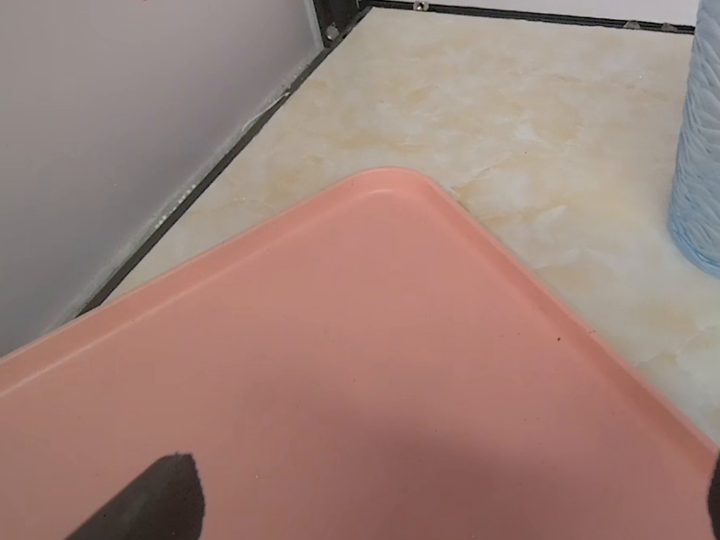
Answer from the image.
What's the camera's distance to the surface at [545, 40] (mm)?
369
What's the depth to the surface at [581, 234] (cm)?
25.4
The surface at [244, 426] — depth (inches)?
9.1
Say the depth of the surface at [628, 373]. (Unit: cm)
20.1
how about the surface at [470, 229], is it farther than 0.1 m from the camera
Yes
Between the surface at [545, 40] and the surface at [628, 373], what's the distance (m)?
0.260
